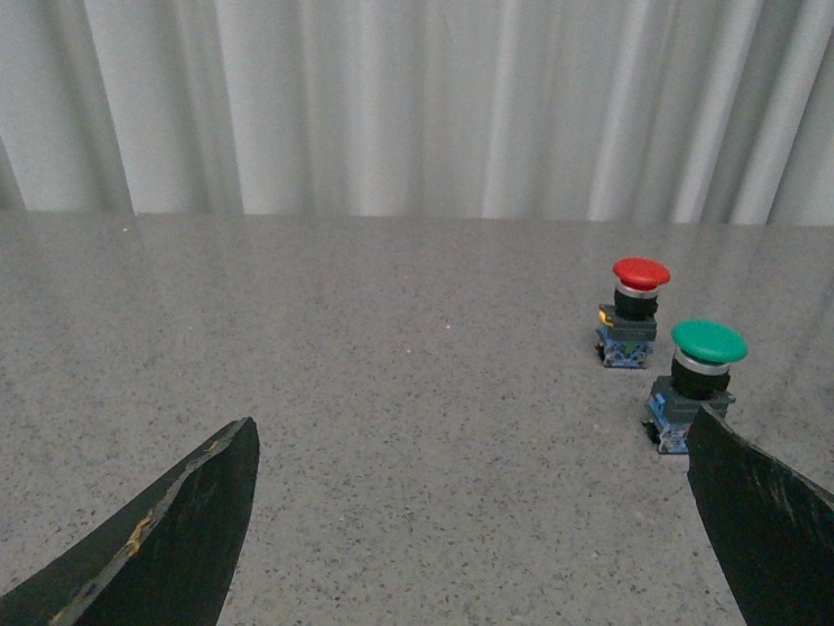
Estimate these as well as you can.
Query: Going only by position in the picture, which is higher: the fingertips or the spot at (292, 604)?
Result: the fingertips
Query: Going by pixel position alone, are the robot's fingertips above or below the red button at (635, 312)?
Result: below
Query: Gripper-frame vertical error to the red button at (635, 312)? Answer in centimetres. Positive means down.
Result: 10.8
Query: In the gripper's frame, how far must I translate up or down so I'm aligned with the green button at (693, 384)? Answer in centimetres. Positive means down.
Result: 10.4
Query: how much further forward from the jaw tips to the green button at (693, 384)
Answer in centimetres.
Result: 15.3
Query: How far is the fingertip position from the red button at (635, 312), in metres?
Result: 0.301
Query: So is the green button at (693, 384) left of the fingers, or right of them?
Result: right
